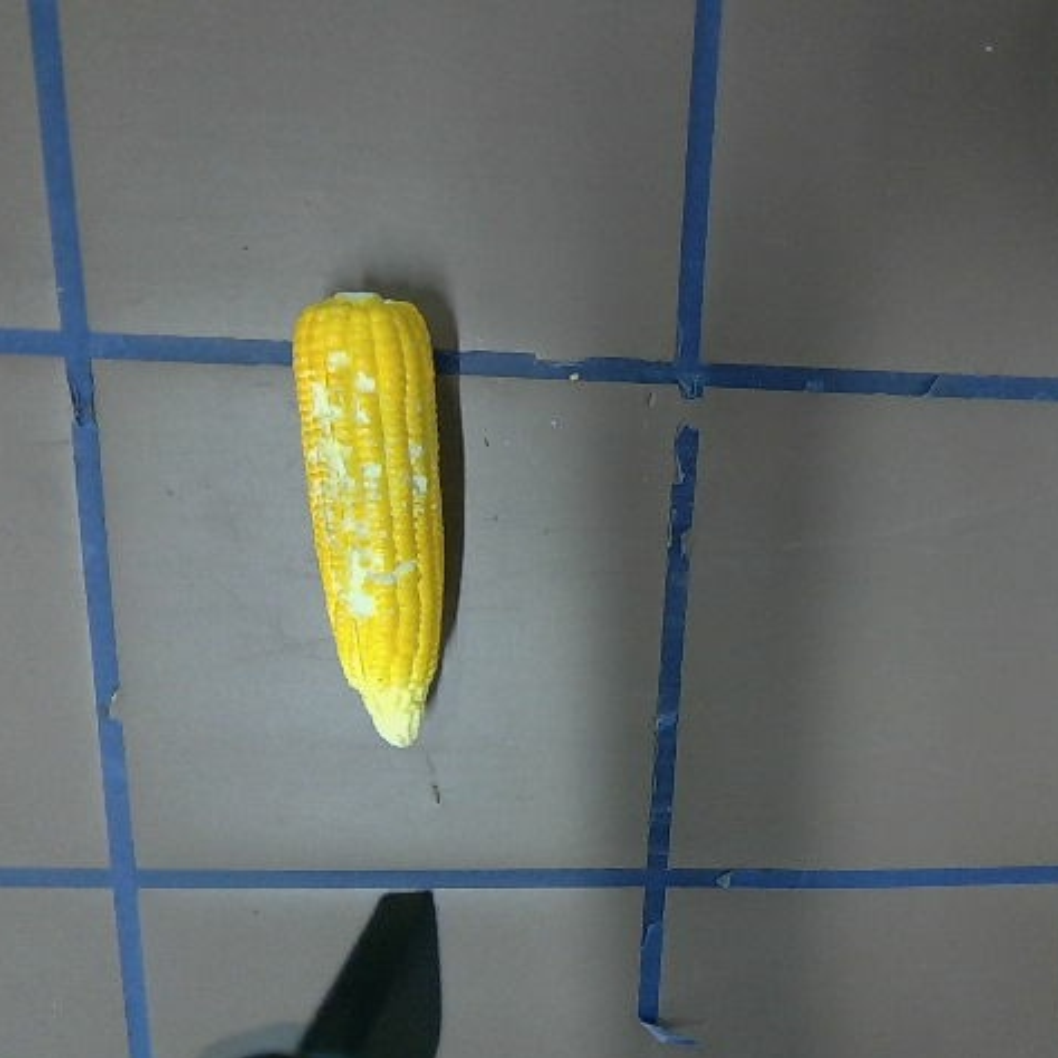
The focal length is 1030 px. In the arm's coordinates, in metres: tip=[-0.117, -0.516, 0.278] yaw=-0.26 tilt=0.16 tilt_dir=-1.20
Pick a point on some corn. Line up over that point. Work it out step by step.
Corn: at (362, 367)
Going straight down, the gripper lands at: (630, 512)
Offset right in the image ≈ -0.096 m
Offset up in the image ≈ 0.068 m
Image right, in the arm's axes = (cos(yaw), sin(yaw)) = (cos(-0.26), sin(-0.26)) = (0.966, -0.257)
Image up, in the arm's axes = (-sin(yaw), cos(yaw)) = (0.257, 0.966)
Move = offset right * image right + offset up * image up = -0.096 * (0.966, -0.257) + 0.068 * (0.257, 0.966) = (-0.075, 0.090) m
New position = tip + move = (-0.117, -0.516) + (-0.075, 0.090) = (-0.192, -0.426) m
Length of the move = sqrt((-0.075)^2 + 0.090^2) = 0.117 m
Lined up before moving (within 0.02 m)? 0.117 >= 0.02, so no
